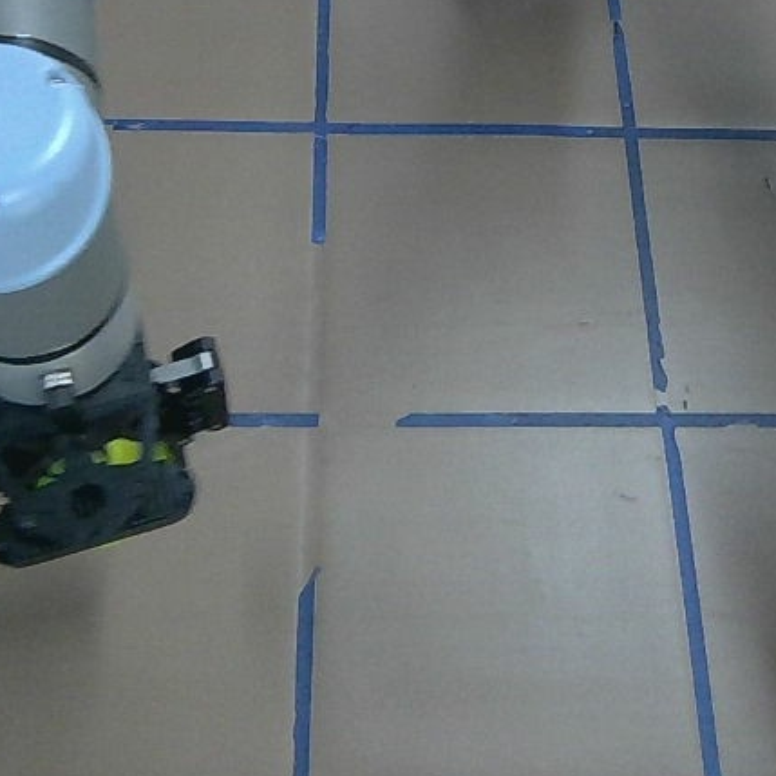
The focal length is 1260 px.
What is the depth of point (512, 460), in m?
0.843
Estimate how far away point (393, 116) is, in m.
0.984
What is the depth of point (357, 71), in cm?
99.8
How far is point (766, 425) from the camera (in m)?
0.868
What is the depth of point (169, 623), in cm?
78.3
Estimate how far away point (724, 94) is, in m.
1.007
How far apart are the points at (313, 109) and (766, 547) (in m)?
0.458
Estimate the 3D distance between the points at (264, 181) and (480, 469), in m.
0.274
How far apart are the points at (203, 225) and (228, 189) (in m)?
0.034
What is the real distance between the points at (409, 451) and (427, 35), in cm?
35.7
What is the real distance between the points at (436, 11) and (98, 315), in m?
0.593
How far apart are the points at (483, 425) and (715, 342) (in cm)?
18.0
